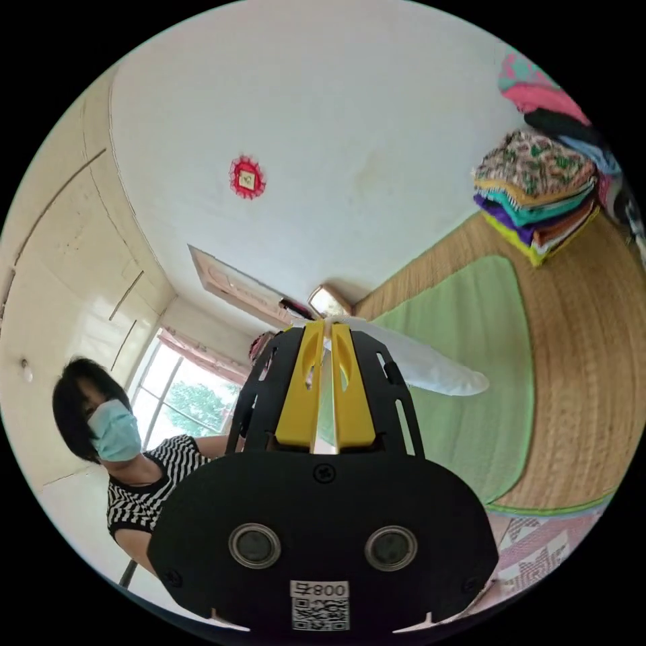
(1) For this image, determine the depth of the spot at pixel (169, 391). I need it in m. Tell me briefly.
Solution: Somewhere near 3.023 m.
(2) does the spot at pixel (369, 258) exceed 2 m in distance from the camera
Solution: No
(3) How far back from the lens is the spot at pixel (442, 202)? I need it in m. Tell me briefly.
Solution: Depth: 0.634 m.
